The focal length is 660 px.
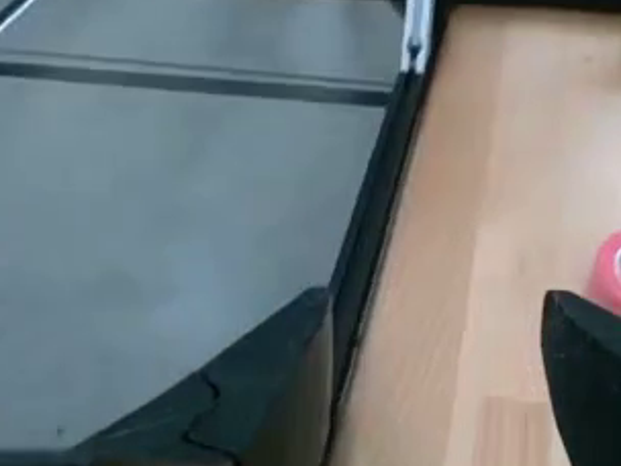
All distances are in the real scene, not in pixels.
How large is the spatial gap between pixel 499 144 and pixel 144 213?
1.304m

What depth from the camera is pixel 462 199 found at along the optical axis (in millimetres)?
409

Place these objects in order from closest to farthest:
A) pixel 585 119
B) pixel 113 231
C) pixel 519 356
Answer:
pixel 519 356
pixel 585 119
pixel 113 231

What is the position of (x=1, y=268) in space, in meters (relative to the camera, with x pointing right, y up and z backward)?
(-0.689, -0.078, -1.573)

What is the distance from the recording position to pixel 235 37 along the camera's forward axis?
2134mm

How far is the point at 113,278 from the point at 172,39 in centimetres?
97.4

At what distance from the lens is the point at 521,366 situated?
32.7 cm

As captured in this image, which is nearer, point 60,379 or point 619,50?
point 619,50

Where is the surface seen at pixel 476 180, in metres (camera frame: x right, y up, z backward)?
(0.107, 0.034, -0.417)

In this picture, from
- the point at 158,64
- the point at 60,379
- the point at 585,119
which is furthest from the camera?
the point at 158,64

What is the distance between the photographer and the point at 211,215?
1.606 metres

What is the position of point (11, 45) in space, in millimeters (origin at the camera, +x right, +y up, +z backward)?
(-975, 616, -2262)

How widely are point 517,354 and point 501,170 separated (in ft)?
0.452

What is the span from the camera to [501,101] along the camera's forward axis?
0.468 metres

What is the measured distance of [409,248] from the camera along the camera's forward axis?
38.9 cm

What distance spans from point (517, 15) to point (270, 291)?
0.975m

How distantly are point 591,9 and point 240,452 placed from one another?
56.7cm

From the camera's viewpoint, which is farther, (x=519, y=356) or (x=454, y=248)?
(x=454, y=248)

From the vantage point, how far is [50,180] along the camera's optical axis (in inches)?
69.26

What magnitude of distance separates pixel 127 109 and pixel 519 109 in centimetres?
163.9

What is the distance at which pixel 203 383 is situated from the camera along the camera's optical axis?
7.4 cm

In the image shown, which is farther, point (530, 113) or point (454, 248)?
point (530, 113)

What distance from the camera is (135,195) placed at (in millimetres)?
1683
